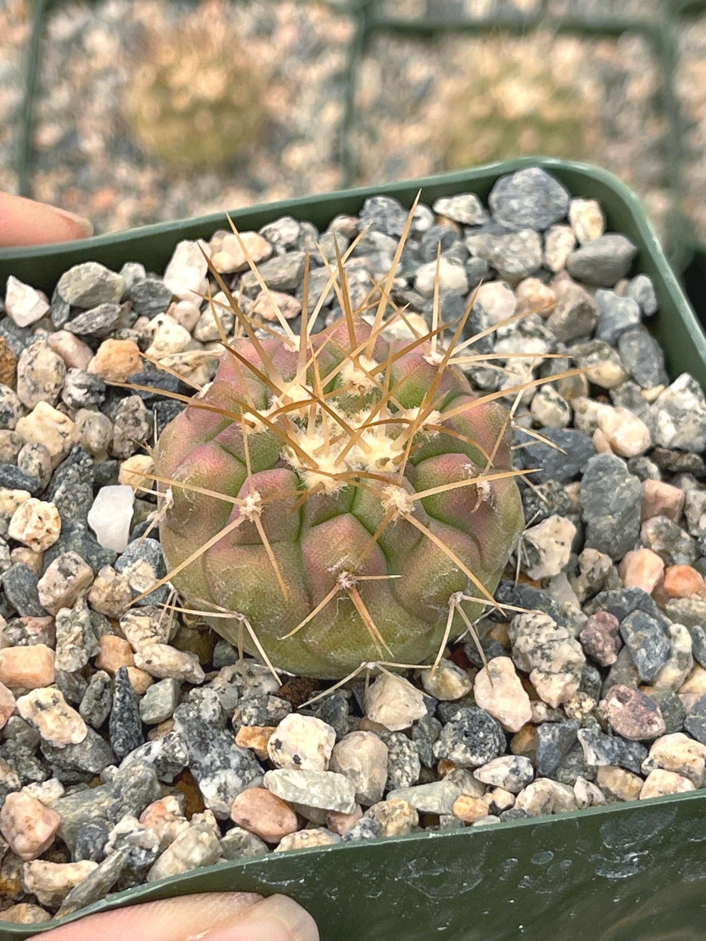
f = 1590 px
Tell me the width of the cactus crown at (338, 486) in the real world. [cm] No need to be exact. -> 4cm
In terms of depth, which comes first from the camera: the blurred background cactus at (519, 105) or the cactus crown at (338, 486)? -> The cactus crown
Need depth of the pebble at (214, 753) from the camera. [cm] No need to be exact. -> 18cm
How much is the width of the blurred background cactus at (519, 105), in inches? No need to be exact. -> 1in
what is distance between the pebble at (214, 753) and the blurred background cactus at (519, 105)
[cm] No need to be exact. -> 16cm
